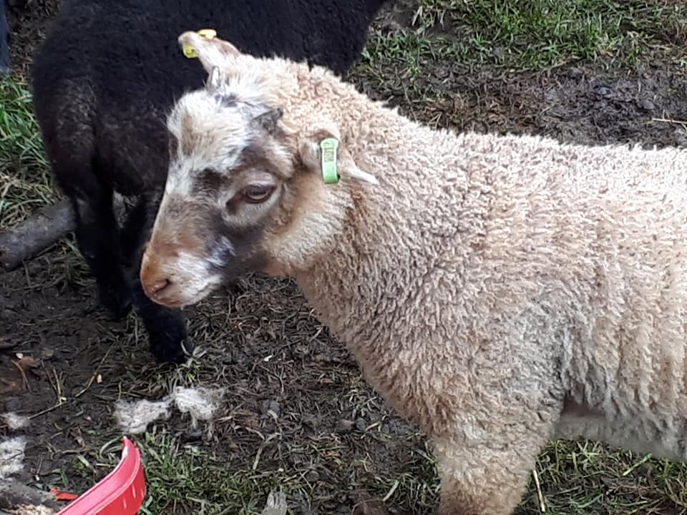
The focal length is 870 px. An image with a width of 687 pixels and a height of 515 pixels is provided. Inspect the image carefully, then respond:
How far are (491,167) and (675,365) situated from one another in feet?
2.62

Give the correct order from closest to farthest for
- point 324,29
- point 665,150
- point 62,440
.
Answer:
1. point 665,150
2. point 62,440
3. point 324,29

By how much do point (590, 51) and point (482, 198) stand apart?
151 inches

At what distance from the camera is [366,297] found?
2734 mm

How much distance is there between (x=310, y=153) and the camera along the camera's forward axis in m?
2.36

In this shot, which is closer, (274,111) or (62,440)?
(274,111)

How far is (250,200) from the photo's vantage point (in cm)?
241

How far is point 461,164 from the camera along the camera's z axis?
2715 millimetres

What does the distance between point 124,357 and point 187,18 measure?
158cm

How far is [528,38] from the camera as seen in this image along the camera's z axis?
20.4 feet

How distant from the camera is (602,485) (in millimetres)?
3557

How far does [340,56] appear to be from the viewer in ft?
15.8

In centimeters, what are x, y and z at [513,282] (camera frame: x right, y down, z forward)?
(50, 7, 256)

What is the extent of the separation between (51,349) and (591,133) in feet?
11.2

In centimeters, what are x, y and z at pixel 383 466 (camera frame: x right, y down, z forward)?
(17, 87, 364)

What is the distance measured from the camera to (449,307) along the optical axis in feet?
8.60

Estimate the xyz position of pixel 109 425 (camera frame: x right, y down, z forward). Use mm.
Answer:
(-1019, 733, 3791)

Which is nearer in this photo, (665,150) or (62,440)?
(665,150)

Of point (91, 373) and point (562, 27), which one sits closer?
point (91, 373)

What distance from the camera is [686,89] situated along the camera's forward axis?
577 centimetres

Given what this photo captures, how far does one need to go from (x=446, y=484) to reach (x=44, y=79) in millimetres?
2238

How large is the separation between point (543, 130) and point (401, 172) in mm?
3034

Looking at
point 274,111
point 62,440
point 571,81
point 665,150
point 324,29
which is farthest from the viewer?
point 571,81
